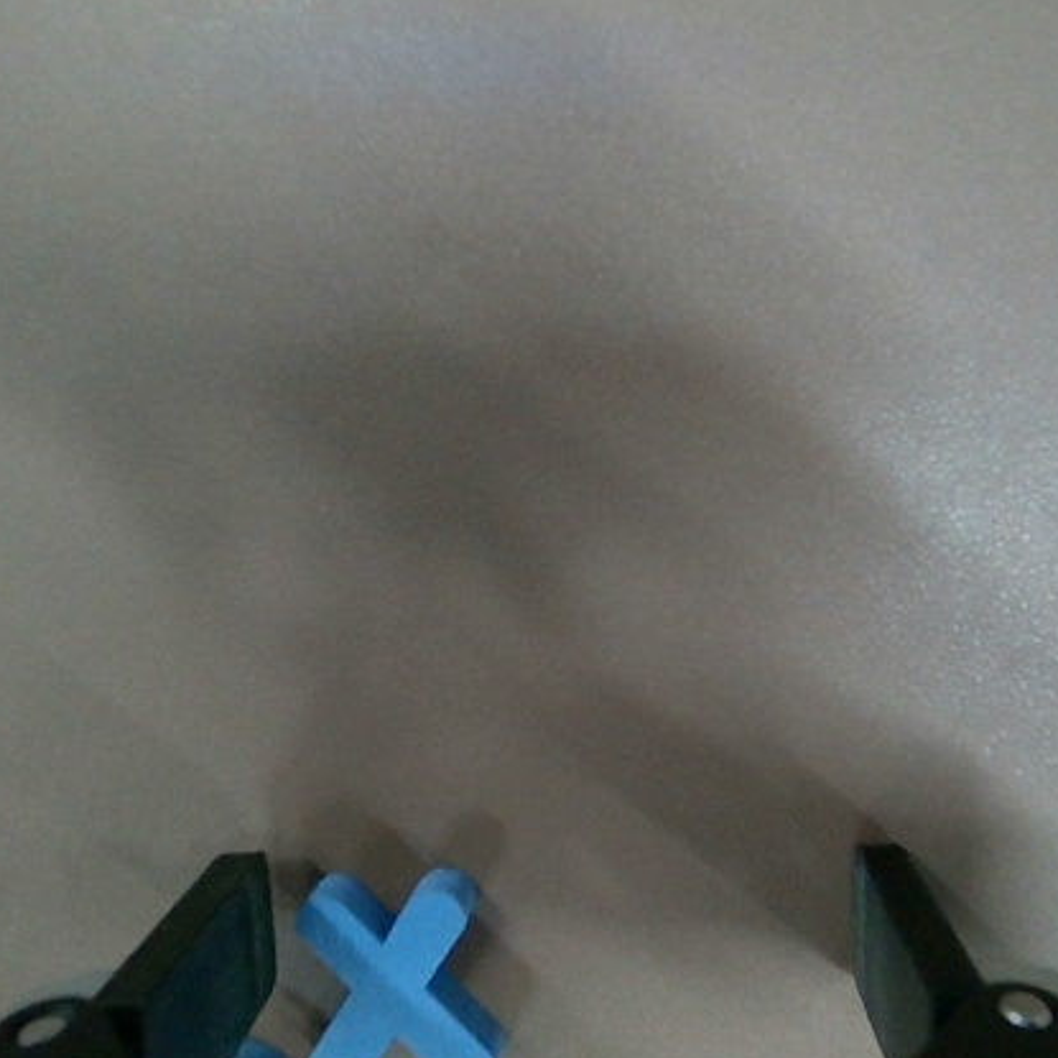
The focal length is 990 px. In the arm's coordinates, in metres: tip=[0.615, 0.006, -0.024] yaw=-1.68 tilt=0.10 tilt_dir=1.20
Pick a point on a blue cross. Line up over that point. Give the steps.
Blue cross: at (398, 987)
Spot straight below the gripper: (562, 865)
Error right in the image ≈ -0.020 m
Error up in the image ≈ -0.007 m
Image right, in the arm's axes = (cos(yaw), sin(yaw)) = (cos(-1.68), sin(-1.68)) = (-0.109, -0.994)
Image up, in the arm's axes = (-sin(yaw), cos(yaw)) = (0.994, -0.109)
Move = error right × image right + error up × image up = -0.020 × (-0.109, -0.994) + (-0.007) × (0.994, -0.109) = (-0.005, 0.021) m
New position = tip + move = (0.615, 0.006) + (-0.005, 0.021) = (0.610, 0.027) m
Length of the move = √((-0.005)² + 0.021²) = 0.022 m
Already lined up (within 0.02 m)? 0.022 ≥ 0.02, so no
